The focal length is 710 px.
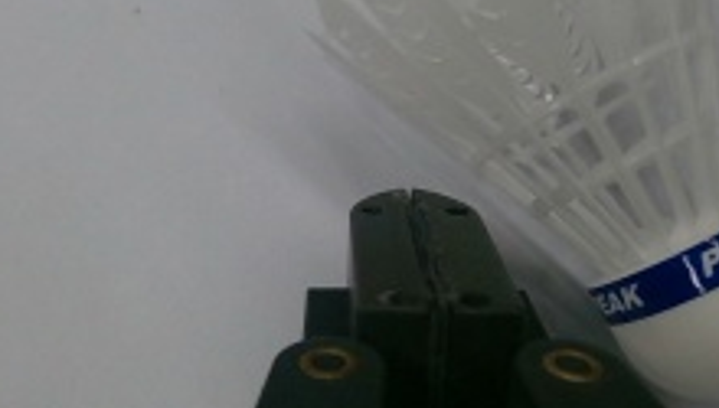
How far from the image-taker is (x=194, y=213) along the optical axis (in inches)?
5.22

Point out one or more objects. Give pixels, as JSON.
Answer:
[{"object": "white feather shuttlecock", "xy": [606, 112]}]

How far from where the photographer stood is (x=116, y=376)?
12.2cm

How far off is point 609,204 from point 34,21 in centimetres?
13.1

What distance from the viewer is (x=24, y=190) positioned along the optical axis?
14.0 centimetres

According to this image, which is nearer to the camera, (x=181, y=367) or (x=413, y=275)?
(x=413, y=275)

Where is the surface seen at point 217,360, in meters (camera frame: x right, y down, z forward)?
(-0.024, 0.027, 0.121)

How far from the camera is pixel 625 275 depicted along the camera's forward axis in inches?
3.52

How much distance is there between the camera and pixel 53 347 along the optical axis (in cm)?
12.6

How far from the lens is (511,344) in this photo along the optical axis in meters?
0.07

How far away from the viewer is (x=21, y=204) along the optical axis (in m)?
0.14

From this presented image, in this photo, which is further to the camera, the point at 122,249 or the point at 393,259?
the point at 122,249

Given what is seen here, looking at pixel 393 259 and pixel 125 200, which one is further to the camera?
pixel 125 200

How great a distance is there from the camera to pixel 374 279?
0.259 ft

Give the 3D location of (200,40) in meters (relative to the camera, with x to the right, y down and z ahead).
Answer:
(-0.034, -0.034, 0.149)

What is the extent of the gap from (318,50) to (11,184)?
0.07m

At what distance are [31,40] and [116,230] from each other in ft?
0.18

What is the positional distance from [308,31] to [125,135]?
43mm
